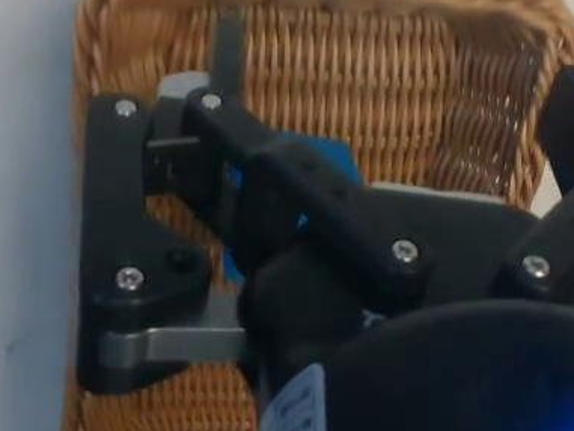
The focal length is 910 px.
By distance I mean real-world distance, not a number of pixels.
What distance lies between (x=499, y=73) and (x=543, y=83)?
0.091 ft

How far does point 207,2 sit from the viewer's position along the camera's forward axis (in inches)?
14.49

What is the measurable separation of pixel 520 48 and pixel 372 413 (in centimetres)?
28.1

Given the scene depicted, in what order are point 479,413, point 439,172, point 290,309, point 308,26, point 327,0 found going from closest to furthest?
point 479,413 → point 290,309 → point 327,0 → point 308,26 → point 439,172

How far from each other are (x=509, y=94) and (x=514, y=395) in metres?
0.283

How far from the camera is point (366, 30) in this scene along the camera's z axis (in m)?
0.392

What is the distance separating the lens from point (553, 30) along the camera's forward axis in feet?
1.136

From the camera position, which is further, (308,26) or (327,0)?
(308,26)

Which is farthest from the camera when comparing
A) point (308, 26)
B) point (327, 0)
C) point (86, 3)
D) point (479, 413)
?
point (308, 26)

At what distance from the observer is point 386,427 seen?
0.355 ft

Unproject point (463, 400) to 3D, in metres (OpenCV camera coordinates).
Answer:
(0.021, 0.022, 0.110)

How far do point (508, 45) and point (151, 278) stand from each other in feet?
0.865

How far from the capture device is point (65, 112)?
40.9cm

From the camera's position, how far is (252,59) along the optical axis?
39.2 centimetres

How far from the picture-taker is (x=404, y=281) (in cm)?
13.8

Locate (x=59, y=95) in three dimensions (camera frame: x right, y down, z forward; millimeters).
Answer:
(-101, -53, 405)

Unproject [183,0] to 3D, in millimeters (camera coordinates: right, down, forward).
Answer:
(-41, -85, 362)

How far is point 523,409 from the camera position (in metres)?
0.110

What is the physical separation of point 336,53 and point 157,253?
0.262 m

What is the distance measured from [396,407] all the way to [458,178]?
1.022 feet

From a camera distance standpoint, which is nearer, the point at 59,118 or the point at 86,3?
the point at 86,3

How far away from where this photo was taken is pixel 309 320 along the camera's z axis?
0.136 m

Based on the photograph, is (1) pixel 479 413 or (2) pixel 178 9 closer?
(1) pixel 479 413
